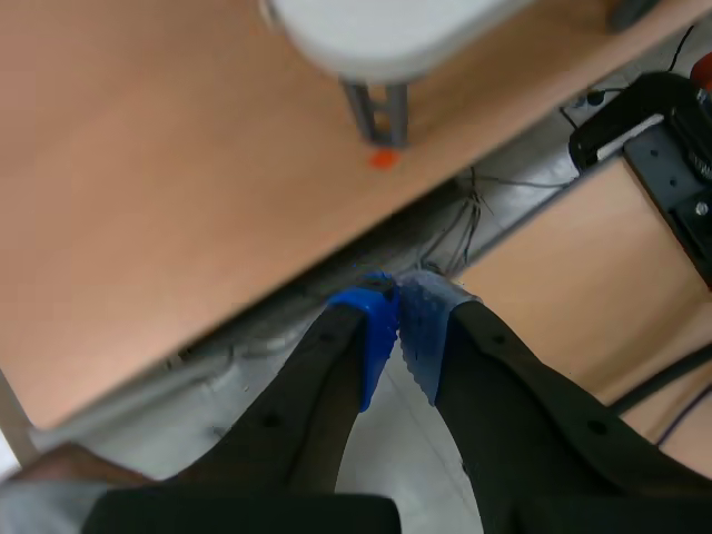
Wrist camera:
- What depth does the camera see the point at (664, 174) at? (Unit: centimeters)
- That's 38.6 cm.
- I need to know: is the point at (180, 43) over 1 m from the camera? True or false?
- false
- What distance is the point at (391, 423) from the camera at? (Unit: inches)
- Its depth is about 47.6 in.
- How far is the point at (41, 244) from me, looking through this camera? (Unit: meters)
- 0.493 m from the camera.
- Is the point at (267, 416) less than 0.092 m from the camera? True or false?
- true
